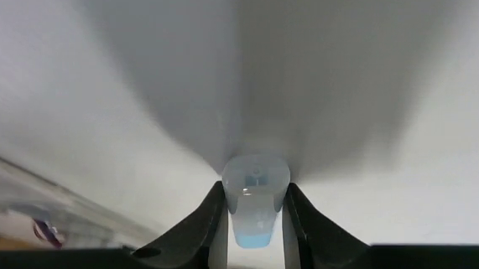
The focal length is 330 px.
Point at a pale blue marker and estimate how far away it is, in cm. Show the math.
Location: (255, 199)
Edges: (227, 201), (283, 201)
Size in the image = 283 - 227 = 56 px
Real size ≈ 2.1 cm
Depth = focal length · real size / size in the image = 330 · 2.1 / 56 = 12.4 cm
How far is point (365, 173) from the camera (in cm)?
12.7
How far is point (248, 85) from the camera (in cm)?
8.7
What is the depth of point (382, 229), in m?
0.193
